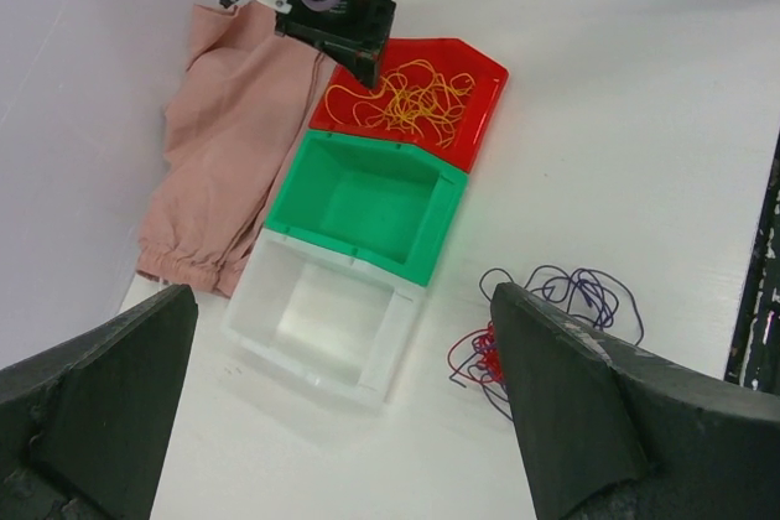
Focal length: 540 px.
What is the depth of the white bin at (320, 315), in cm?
56.4
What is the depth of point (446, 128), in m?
0.577
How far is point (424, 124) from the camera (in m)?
0.588
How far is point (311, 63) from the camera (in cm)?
71.5
